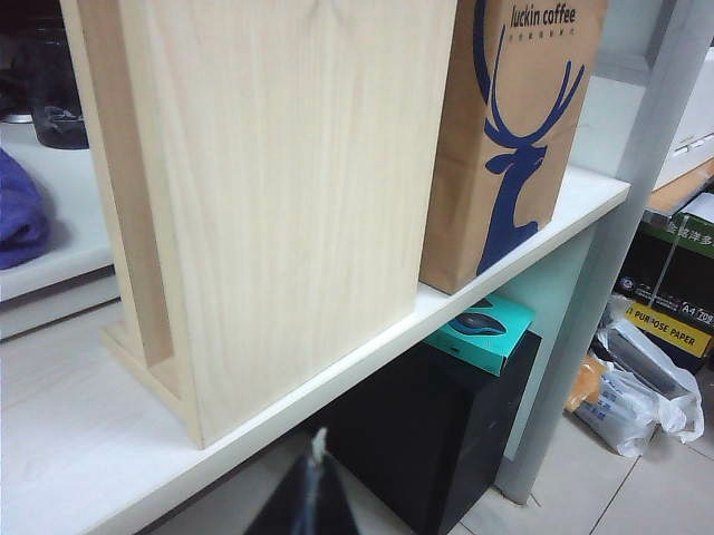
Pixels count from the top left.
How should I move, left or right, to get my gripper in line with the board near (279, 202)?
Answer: left
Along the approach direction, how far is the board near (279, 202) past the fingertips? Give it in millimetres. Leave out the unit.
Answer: 173
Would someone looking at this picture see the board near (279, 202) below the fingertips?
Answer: no
